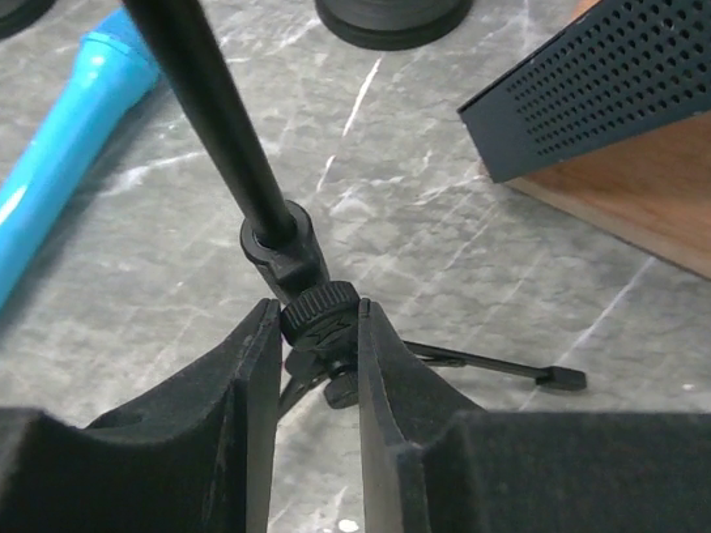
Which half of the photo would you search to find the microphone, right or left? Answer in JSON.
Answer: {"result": "left"}
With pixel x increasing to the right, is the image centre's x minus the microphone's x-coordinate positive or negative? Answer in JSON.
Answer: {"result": "positive"}
